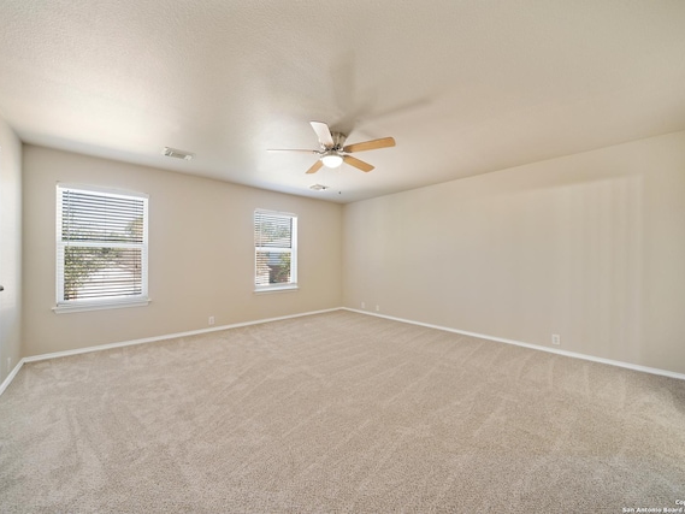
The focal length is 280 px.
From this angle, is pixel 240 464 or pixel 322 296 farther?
pixel 322 296

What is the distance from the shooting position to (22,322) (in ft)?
10.7

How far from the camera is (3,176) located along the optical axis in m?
2.66

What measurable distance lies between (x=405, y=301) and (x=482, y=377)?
2.56 m

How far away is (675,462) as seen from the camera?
1780mm

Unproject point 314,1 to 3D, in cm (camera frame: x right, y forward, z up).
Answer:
(-14, 146, 131)

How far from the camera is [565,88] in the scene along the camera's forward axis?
86.2 inches

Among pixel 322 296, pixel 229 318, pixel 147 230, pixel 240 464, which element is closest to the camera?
pixel 240 464

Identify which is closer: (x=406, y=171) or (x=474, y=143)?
(x=474, y=143)

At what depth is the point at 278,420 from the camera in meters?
2.21

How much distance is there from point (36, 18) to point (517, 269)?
5149 millimetres

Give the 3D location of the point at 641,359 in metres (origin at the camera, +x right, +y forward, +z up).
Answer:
(3.33, 3.18, -1.14)

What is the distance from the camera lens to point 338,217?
6.76 metres

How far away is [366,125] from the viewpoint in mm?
2787

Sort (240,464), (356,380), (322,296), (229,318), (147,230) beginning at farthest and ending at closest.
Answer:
(322,296)
(229,318)
(147,230)
(356,380)
(240,464)

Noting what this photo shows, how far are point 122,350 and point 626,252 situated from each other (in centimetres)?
627

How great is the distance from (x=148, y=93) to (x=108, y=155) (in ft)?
6.65

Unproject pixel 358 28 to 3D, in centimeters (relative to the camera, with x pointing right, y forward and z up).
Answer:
(9, 162, 131)

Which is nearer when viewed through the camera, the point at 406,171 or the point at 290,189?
the point at 406,171

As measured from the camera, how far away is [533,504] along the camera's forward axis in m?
1.47

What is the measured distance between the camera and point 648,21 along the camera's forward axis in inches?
62.3

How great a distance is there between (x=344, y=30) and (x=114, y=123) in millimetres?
2500

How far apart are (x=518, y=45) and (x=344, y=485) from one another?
280 centimetres
